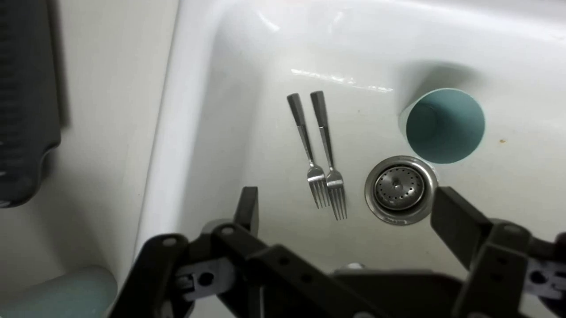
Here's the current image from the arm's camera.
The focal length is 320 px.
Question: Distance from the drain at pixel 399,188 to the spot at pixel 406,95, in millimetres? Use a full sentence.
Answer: Measured in 3D, the distance from the spot at pixel 406,95 to the drain at pixel 399,188 is 150 mm.

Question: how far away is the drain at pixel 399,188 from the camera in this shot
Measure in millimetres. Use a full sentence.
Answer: The drain at pixel 399,188 appears at a camera distance of 530 mm.

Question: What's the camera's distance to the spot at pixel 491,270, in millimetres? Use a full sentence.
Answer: The spot at pixel 491,270 has a depth from the camera of 88 mm.

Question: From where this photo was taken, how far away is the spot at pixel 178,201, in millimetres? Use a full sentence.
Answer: The range from the camera to the spot at pixel 178,201 is 364 mm.

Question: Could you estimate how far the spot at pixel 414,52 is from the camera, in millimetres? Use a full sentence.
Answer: The z-distance from the camera to the spot at pixel 414,52 is 407 mm.

